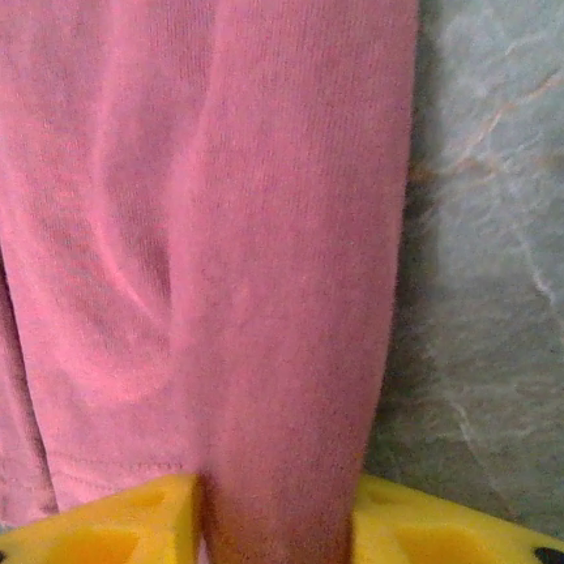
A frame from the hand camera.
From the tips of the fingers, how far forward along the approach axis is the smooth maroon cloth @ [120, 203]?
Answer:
29 mm
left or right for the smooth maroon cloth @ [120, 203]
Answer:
Left
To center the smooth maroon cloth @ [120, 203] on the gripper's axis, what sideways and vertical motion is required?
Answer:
28 mm left, then 46 mm up
